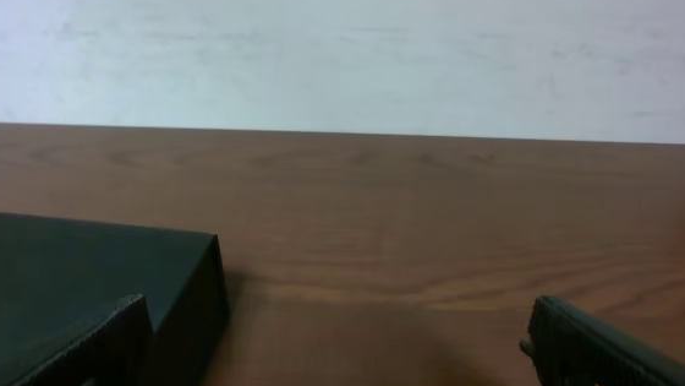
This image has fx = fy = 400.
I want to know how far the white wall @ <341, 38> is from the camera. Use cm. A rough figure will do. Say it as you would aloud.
fifty-two centimetres

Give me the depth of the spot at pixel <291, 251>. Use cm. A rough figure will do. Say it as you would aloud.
thirty-eight centimetres

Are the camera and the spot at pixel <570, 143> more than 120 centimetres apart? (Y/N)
N

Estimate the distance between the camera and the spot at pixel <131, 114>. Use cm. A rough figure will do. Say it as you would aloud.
fifty-nine centimetres

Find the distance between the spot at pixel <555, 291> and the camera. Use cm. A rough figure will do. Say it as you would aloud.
thirty-four centimetres

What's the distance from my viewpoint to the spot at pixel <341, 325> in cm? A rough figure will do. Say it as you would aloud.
thirty-one centimetres

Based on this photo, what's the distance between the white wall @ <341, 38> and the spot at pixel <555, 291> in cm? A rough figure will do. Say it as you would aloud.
thirty-nine centimetres

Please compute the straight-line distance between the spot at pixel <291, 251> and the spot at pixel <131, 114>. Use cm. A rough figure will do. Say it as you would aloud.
thirty-nine centimetres

